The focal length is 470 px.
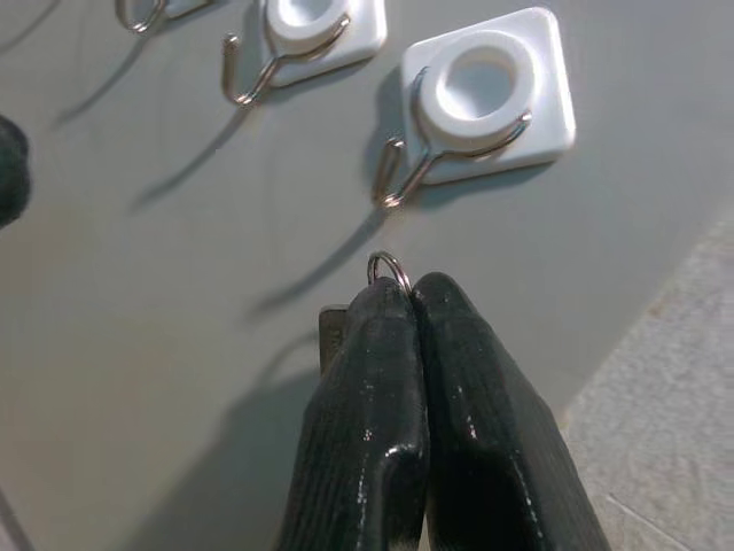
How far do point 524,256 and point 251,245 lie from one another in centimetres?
8.3

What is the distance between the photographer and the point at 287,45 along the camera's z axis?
0.146m

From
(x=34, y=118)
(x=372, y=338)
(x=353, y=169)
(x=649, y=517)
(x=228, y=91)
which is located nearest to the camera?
(x=372, y=338)

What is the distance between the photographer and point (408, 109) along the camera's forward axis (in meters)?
0.131

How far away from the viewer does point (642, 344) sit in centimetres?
10.6

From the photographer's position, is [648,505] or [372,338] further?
[648,505]

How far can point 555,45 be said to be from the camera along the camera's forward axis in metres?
0.116

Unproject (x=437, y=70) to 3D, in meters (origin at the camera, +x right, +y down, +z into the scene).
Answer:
(0.019, -0.053, 0.124)

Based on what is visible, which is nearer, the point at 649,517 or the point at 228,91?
the point at 649,517

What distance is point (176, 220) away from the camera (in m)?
0.162

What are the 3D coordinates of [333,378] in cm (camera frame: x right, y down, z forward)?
(-0.5, 1.5, 6.5)

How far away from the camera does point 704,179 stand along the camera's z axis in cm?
10.3

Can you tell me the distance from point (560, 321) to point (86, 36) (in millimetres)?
221

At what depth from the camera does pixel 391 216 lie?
0.427 feet

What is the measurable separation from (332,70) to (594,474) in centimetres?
13.3

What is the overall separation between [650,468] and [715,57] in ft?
0.306

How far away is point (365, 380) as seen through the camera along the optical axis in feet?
0.203

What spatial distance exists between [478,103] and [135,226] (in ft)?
0.414

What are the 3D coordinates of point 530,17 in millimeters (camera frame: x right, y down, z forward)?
(42, -66, 121)

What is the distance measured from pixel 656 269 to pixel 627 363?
0.022m

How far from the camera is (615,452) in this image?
105 millimetres

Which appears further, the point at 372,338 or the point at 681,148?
the point at 681,148

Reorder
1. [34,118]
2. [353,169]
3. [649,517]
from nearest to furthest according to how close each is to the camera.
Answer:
[649,517] < [353,169] < [34,118]
